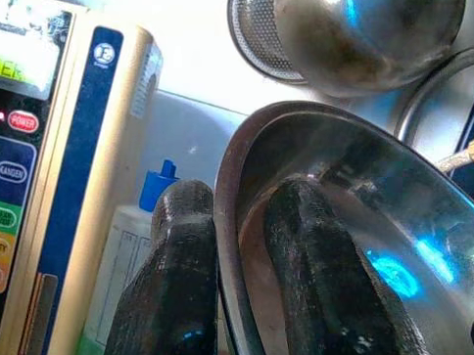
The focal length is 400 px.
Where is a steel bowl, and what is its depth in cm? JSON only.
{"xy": [369, 13], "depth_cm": 33.9}
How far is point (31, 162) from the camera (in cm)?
24.6
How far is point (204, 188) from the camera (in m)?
0.101
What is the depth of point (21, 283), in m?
0.252
